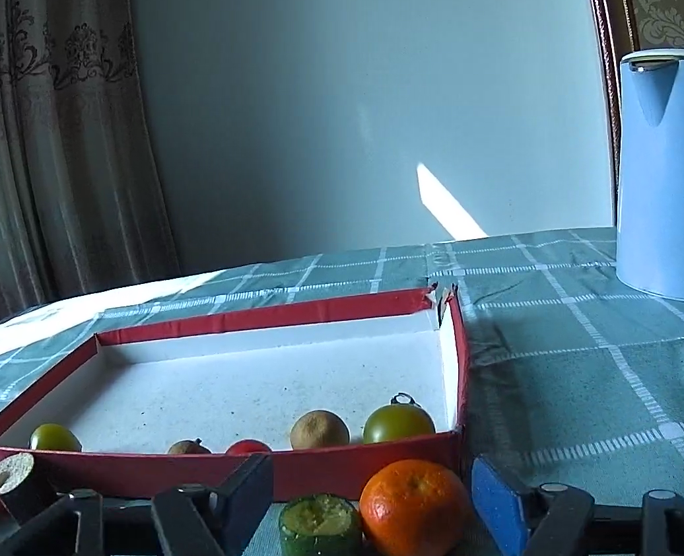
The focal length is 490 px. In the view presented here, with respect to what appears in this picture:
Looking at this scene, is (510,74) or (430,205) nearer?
(510,74)

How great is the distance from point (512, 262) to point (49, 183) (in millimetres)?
1030

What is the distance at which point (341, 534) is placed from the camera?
157 millimetres

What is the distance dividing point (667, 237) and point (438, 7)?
834 mm

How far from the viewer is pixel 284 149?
120.9cm

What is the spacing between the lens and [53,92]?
1006mm

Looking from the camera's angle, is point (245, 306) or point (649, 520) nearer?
point (649, 520)

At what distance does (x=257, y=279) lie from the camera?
0.62 metres

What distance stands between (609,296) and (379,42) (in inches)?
34.44

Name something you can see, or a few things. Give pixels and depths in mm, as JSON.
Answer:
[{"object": "red tray", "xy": [379, 463], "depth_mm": 196}, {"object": "bench", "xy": [676, 407], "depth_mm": 218}, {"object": "brown round fruit", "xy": [319, 430], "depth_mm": 230}, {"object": "blue kettle", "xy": [683, 176], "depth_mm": 340}]

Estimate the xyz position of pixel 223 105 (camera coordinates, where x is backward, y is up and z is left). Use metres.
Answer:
(-1.237, 0.464, 0.316)

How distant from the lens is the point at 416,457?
0.634 ft

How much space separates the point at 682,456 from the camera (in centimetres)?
18.1

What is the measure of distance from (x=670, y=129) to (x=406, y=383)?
1.015 ft

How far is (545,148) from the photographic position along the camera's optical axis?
0.96 meters

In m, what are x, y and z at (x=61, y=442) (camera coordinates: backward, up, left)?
(-0.249, -0.092, 0.170)

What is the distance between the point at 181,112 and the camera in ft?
4.23

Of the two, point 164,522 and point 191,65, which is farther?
point 191,65
